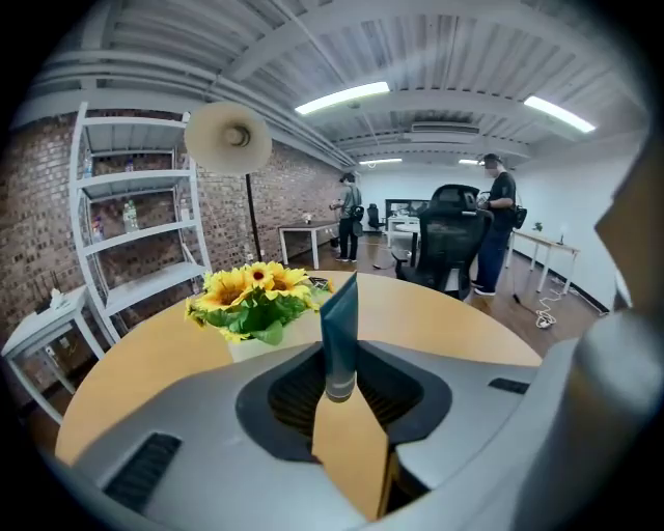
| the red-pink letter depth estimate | Not found |
